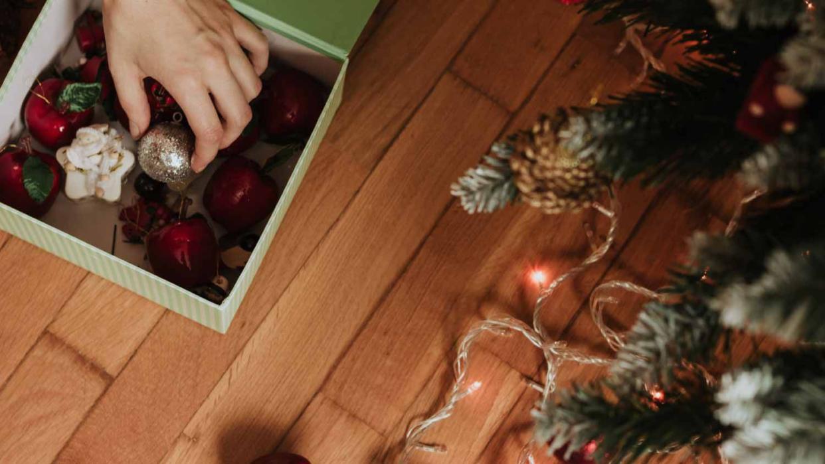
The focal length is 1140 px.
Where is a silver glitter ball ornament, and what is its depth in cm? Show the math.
Position in the image: (167, 153)
Edge pixels: (163, 123), (171, 182)
Size in the image = sqrt((171 - 163)^2 + (182 - 123)^2) = 60 px
Physical size: about 4.4 cm
Distance = focal length * physical size / size in the image = 1140 * 4.4 / 60 = 83.6 cm
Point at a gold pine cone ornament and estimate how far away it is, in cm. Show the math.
Position in the image: (554, 169)
Edge pixels: (523, 131), (584, 208)
Size in the image = sqrt((584 - 523)^2 + (208 - 131)^2) = 98 px
Physical size: about 5.8 cm
Distance = focal length * physical size / size in the image = 1140 * 5.8 / 98 = 67.5 cm
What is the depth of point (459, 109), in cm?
94.7
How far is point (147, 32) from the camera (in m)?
0.810
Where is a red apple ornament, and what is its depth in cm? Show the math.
Position in the image: (240, 194)
Edge pixels: (211, 217), (266, 173)
Size in the image = sqrt((266 - 211)^2 + (217 - 173)^2) = 70 px
Physical size: about 5.2 cm
Distance = focal length * physical size / size in the image = 1140 * 5.2 / 70 = 84.7 cm
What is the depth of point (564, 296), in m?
0.926
